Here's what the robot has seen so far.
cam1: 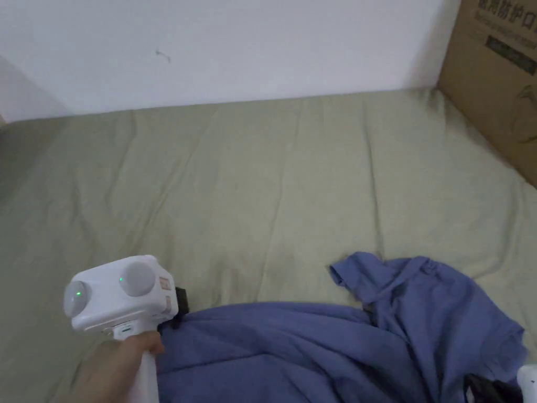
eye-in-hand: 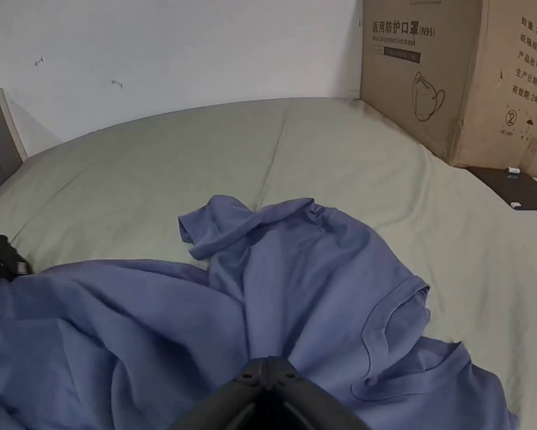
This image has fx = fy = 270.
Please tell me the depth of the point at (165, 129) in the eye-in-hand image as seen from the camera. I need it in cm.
Around 73.9 cm
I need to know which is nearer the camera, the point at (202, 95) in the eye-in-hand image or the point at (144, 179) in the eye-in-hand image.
The point at (144, 179) in the eye-in-hand image
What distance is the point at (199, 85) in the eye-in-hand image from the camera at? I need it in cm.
Around 90.7 cm
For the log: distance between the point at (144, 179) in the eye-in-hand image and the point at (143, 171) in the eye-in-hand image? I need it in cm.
Around 3.7 cm
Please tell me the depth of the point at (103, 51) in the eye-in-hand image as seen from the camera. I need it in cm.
Around 76.0 cm
